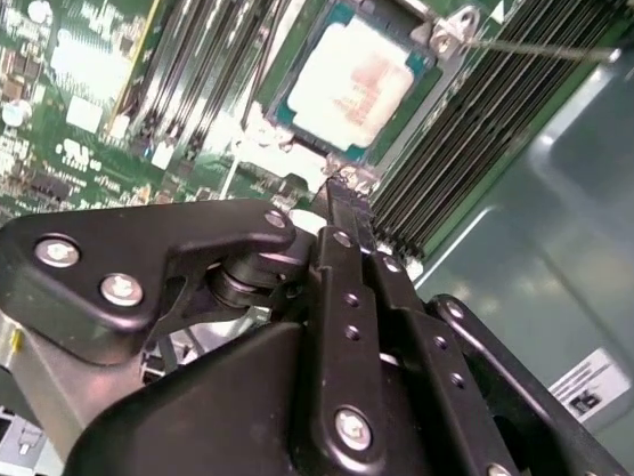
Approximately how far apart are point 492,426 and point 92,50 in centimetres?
19.4

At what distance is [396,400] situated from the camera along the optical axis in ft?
0.27

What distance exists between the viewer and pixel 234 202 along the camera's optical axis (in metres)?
0.11

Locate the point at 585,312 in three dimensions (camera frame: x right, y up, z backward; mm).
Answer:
(95, -26, -162)

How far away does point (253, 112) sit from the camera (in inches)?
7.78

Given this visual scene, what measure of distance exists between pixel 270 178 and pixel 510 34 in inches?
4.75

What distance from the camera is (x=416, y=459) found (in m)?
0.07

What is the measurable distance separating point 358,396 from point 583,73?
198mm

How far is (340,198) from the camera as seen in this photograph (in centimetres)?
15.5

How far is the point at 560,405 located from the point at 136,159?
0.19 m

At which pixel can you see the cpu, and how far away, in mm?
[350,77], 188 mm

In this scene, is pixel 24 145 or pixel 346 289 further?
pixel 24 145

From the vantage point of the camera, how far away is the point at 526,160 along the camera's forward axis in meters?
0.22

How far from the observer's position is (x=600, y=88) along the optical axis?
202 millimetres

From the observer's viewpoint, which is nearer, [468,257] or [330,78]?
[330,78]

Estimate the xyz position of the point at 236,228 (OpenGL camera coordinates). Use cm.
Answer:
(-1.8, 0.2, -10.2)

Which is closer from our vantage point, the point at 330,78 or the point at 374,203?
the point at 330,78

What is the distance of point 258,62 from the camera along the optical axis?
7.39 inches

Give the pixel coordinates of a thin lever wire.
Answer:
[537,50]
